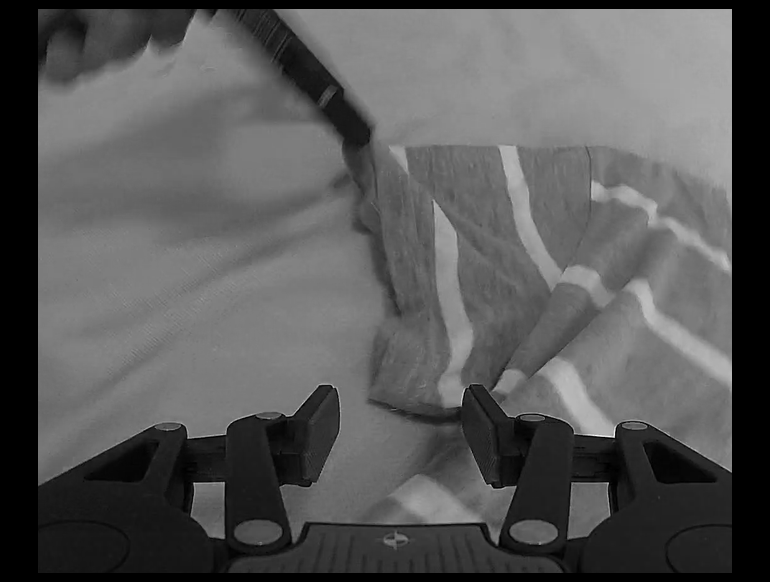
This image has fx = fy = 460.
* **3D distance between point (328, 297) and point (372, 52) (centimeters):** 19.9
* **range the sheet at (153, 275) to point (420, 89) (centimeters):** 20.7
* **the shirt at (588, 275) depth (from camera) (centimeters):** 20.7
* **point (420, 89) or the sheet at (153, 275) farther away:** point (420, 89)
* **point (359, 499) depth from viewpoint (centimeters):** 17.6
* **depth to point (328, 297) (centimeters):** 22.1
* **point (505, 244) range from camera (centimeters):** 21.9
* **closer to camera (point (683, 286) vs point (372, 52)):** point (683, 286)
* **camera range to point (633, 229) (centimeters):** 22.1
